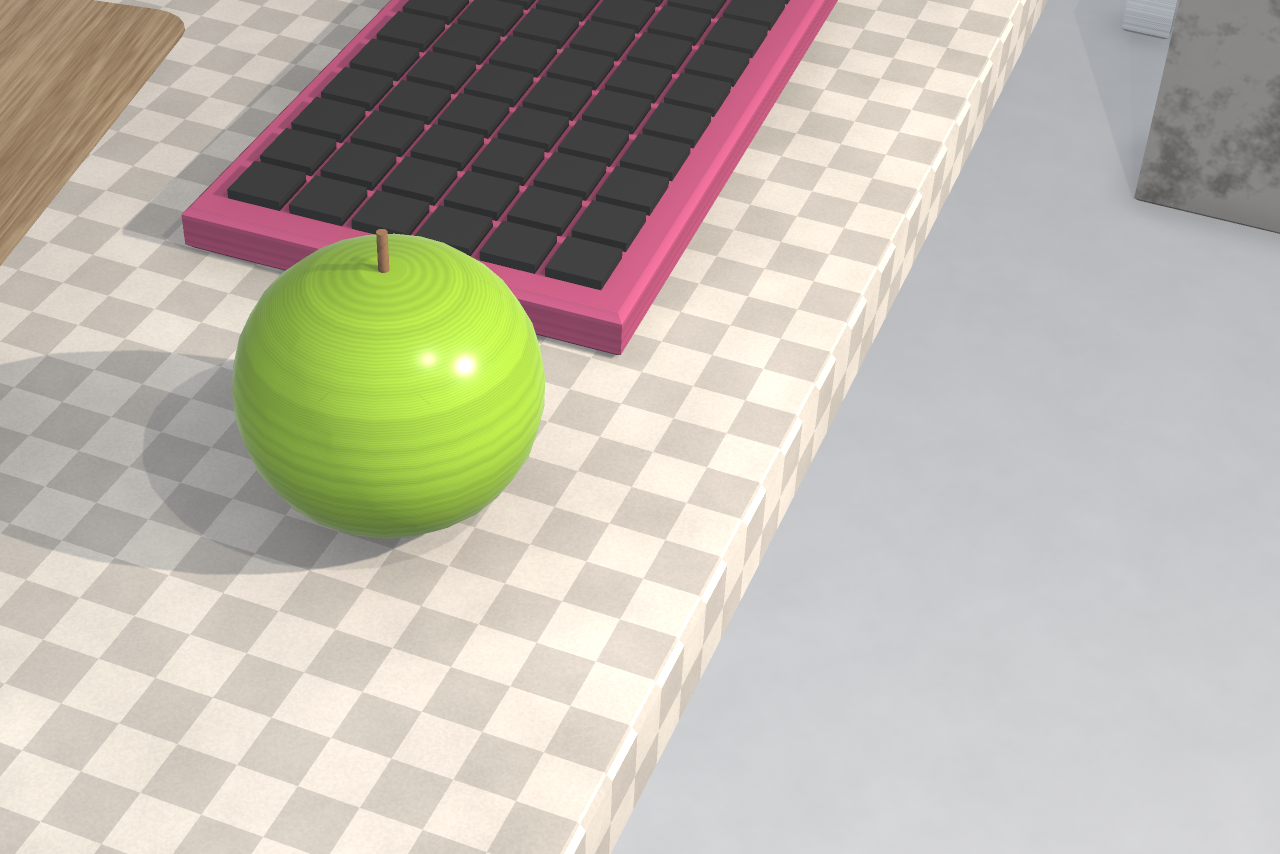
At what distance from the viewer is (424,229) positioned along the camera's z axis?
552mm

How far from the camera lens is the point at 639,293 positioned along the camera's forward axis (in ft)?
1.77

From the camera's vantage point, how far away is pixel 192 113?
62.5cm

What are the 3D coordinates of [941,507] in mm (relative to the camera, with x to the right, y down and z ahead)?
(233, 62, 1572)

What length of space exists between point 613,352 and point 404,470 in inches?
4.23

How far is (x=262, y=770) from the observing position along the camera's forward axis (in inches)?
16.82

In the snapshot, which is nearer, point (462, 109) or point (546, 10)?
point (462, 109)

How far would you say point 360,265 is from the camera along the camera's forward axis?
17.86 inches

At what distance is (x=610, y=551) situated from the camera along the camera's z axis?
1.582ft

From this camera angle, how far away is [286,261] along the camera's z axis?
559 millimetres

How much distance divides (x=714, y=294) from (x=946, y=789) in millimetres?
861

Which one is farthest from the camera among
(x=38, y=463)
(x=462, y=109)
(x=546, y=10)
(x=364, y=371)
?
(x=546, y=10)

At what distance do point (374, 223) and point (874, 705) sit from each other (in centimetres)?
92.5

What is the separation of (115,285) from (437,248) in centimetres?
13.3

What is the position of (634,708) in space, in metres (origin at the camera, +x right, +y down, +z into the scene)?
(-0.001, 0.062, 0.444)

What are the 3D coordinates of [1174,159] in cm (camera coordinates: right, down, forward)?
(49.2, -24.6, 187.1)

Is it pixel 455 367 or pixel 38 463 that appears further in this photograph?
pixel 38 463

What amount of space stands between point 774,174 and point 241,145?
161mm

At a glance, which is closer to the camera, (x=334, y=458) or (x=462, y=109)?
(x=334, y=458)

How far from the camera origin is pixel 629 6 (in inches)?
25.66

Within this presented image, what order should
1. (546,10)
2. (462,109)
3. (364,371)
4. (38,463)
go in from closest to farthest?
(364,371)
(38,463)
(462,109)
(546,10)

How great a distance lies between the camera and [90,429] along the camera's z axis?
50.9 cm

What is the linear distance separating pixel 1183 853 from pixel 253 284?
947mm
